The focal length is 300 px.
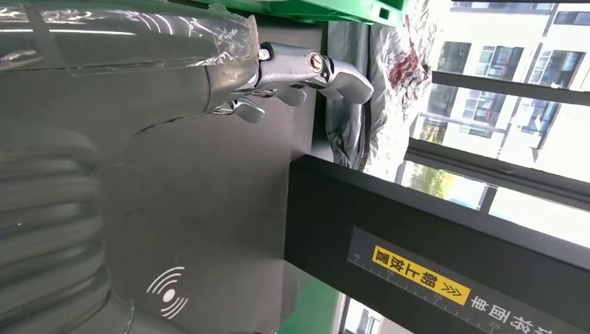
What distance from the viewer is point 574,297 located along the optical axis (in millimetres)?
234

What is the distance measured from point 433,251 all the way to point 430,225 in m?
0.03

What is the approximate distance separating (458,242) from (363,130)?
21.8 centimetres

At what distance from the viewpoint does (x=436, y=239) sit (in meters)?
0.28

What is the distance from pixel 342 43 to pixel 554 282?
1.113 feet

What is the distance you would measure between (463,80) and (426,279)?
9.247 feet

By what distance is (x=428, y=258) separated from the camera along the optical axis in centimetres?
29.6

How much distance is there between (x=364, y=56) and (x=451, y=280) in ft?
0.94

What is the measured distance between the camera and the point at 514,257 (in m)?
0.25

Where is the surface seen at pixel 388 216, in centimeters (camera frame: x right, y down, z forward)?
(9.5, 5.0, 30.9)

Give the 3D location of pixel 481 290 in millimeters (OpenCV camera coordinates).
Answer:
(171, 114, 274)

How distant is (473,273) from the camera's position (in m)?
0.27

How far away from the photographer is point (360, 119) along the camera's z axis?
436mm

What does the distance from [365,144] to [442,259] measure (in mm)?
213

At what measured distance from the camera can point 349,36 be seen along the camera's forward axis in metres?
0.39

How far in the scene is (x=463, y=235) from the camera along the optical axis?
0.884ft

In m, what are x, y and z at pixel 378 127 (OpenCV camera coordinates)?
(0.122, -0.060, 0.446)

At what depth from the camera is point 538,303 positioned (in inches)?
9.81
